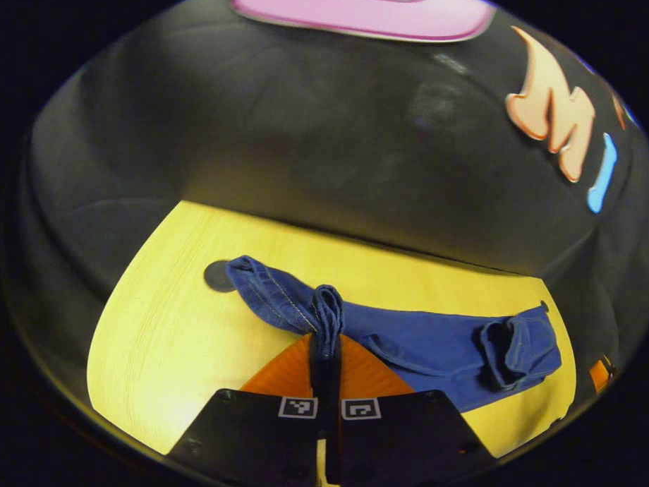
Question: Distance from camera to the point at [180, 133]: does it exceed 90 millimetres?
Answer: Yes

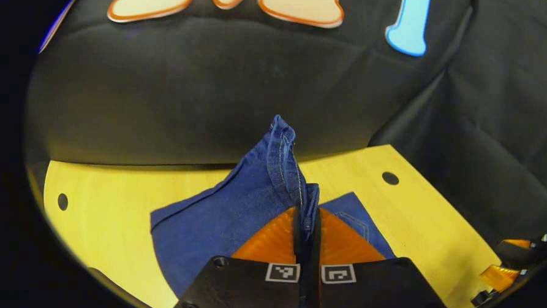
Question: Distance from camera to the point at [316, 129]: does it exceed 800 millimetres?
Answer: No

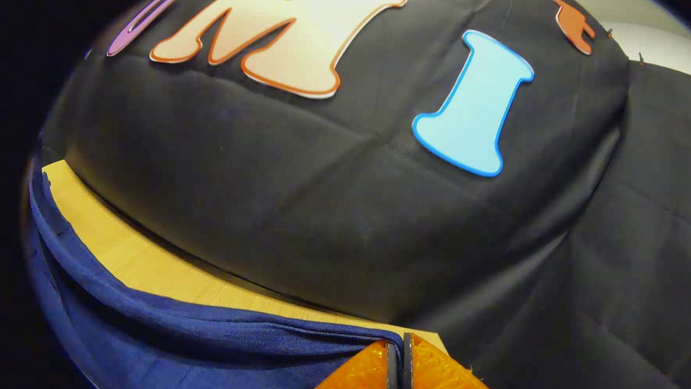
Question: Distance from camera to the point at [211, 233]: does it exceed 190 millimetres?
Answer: Yes

